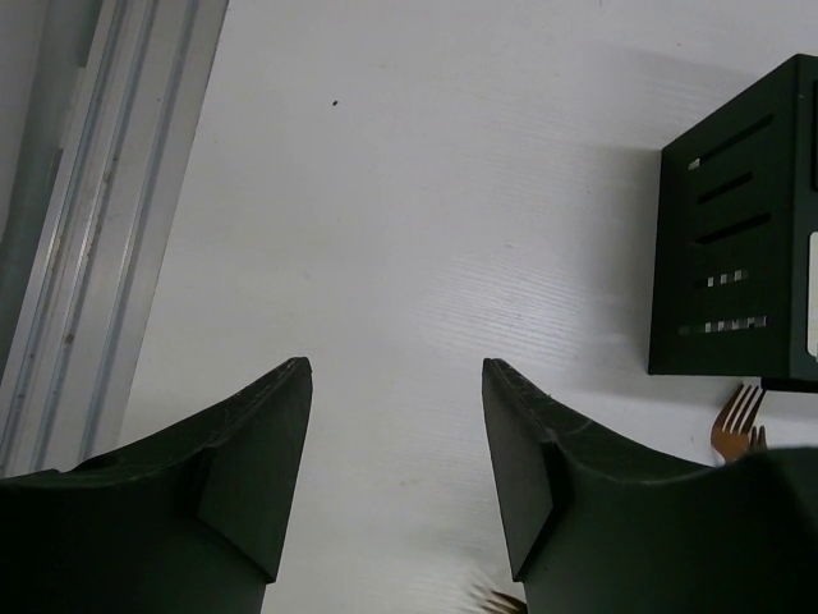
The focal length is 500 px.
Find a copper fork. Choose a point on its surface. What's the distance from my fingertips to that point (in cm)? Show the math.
Where the fingertips would meet: pixel (392, 368), depth ≈ 14.9 cm
Copper fork: pixel (731, 429), depth ≈ 38.7 cm
Ahead = object depth − fingertip depth = 38.7 − 14.9 = 23.8 cm
Right of the fingertips ≈ 25.5 cm
Down from the fingertips ≈ 7.4 cm
Straight-line distance = √(ahead² + right² + down²) = √(23.8² + 25.5² + 7.4²) = 35.7 cm
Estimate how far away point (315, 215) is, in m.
0.372
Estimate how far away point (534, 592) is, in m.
0.091
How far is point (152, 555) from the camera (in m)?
0.062
